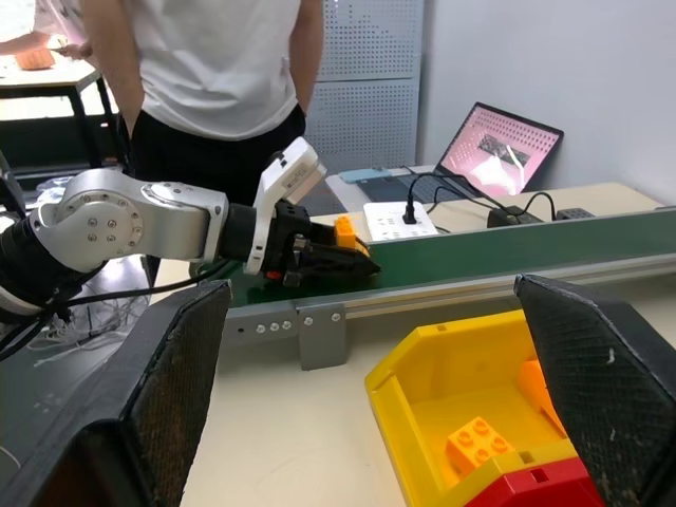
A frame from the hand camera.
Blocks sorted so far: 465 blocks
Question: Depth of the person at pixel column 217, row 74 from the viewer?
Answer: 78 centimeters

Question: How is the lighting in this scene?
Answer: The scene is brightly lit, with a very bright area at the upper left.

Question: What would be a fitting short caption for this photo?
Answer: Robot arm working at a conveyor

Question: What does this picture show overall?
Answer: A robot arm reaches over a green conveyor belt beside a yellow bin holding orange blocks, with a person in a white shirt standing behind it.

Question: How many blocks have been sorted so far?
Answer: So far, 465 blocks have been sorted.

